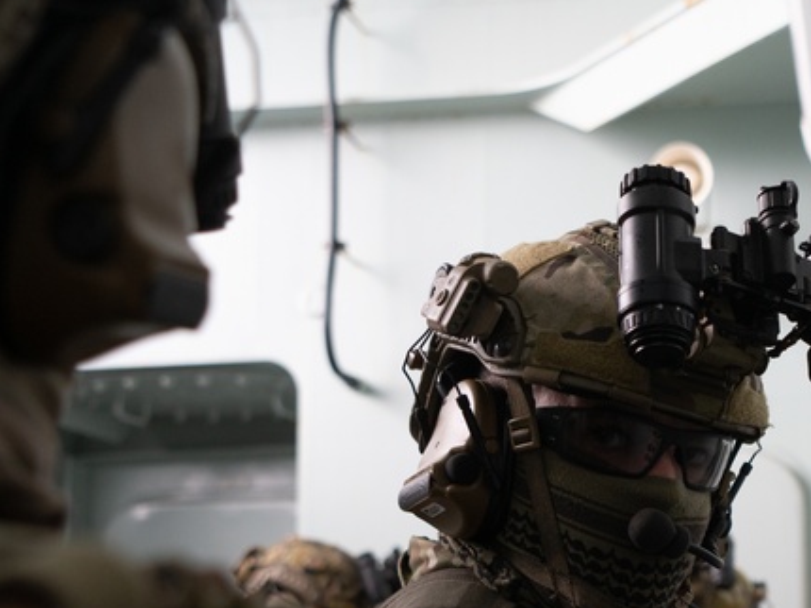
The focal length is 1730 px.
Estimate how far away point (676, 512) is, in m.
1.288
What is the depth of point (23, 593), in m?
0.594
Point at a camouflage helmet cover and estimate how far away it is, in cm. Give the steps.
Position in the image: (579, 335)
Edges: (436, 286), (768, 406)
Size in pixels = sqrt((768 - 436)^2 + (406 - 286)^2) = 353 px
Real size ≈ 26.9 cm
Depth = focal length * real size / size in pixels = 1730 * 26.9 / 353 = 131.8 cm
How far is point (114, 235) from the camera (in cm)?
68.3
